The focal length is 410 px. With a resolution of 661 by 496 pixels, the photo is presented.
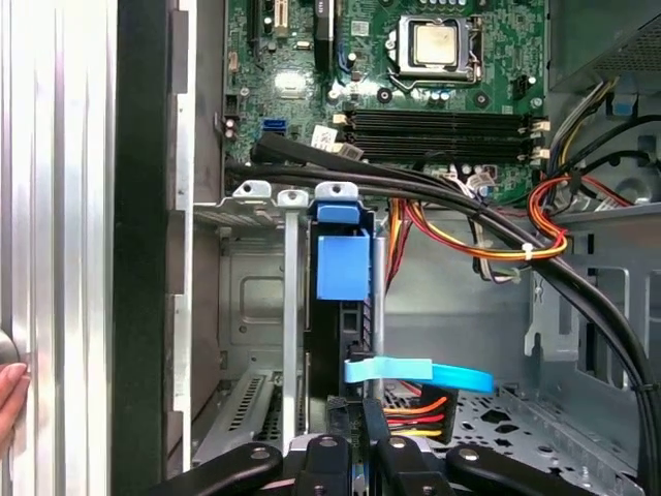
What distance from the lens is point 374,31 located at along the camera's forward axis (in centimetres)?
30.9

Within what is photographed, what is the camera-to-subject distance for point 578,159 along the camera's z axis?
0.979 ft

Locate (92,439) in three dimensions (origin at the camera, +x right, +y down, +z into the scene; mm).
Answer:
(-188, 147, 319)

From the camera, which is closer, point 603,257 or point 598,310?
point 598,310

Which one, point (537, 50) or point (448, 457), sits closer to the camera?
point (448, 457)

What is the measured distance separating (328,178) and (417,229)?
11.7cm

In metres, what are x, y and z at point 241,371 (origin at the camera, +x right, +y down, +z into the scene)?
(-0.070, 0.092, 0.316)

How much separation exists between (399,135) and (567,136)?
0.418 feet

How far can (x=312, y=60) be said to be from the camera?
1.009ft

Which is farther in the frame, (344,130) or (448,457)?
(344,130)

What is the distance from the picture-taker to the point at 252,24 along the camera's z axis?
30.2 cm

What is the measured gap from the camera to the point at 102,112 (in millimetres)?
317

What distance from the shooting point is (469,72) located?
1.017 feet

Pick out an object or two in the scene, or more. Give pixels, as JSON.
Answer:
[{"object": "light blue flat cable", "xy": [413, 374]}]

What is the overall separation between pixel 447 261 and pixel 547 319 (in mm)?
85

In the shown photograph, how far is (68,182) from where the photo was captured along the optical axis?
316 millimetres

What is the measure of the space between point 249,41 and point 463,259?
235mm

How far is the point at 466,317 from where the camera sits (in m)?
0.33
